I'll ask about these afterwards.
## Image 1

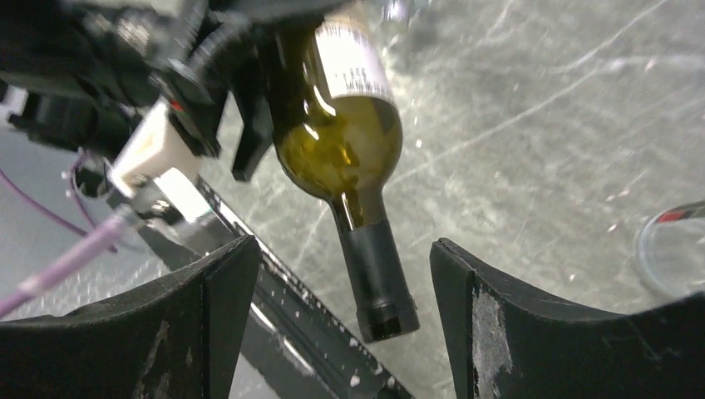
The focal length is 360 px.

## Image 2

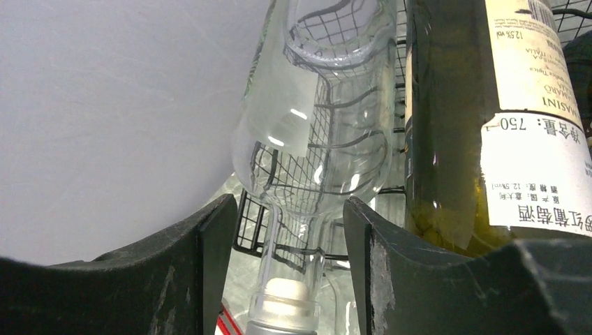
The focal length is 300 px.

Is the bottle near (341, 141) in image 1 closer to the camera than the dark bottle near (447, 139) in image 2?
No.
